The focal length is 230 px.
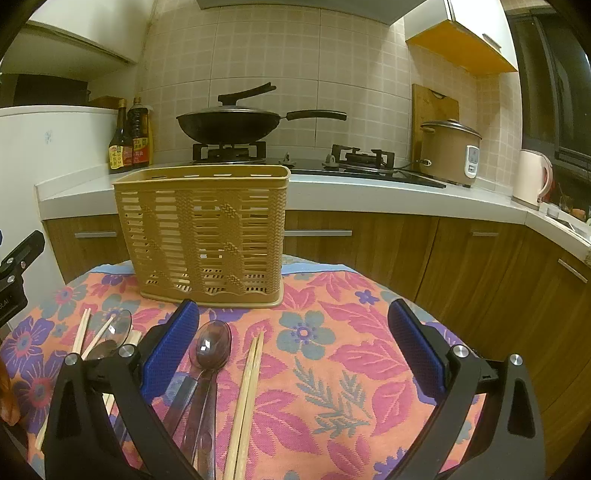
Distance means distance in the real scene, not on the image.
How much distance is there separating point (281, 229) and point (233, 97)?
56.9 centimetres

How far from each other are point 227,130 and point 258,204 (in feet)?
1.421

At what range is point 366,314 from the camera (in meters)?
0.249

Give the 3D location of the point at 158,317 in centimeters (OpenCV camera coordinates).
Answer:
(-15.3, 8.6, 21.5)

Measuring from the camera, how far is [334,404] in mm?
147

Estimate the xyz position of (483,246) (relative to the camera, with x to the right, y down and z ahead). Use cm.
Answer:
(55.0, 1.9, 51.1)

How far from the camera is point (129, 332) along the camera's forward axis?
184mm

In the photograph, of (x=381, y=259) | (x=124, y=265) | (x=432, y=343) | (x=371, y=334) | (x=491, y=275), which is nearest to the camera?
(x=432, y=343)

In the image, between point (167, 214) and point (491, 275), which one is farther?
point (491, 275)

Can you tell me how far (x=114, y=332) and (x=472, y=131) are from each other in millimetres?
1068

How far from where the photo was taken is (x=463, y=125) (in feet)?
1.984

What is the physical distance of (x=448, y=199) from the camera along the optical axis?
415 millimetres

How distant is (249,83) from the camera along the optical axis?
773mm

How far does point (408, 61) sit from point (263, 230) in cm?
116.6

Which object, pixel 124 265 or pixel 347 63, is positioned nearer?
pixel 124 265

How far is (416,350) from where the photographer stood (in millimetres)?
73

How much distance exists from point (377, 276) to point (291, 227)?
0.234 meters

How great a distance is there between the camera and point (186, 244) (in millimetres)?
211

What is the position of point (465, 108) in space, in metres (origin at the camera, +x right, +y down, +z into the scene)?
(0.940, -0.729, 0.864)

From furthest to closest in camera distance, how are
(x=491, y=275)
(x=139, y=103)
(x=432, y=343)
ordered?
(x=139, y=103) → (x=491, y=275) → (x=432, y=343)

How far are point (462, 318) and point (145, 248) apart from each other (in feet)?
3.015

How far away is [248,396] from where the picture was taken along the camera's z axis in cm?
14.9

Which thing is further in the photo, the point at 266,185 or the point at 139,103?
the point at 139,103
